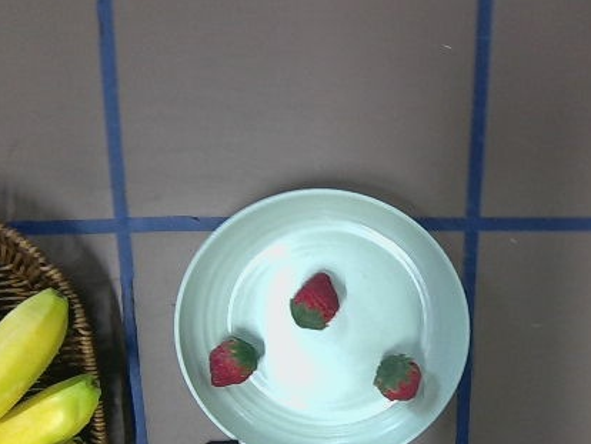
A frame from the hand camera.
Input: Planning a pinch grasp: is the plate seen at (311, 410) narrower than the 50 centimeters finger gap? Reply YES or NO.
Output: YES
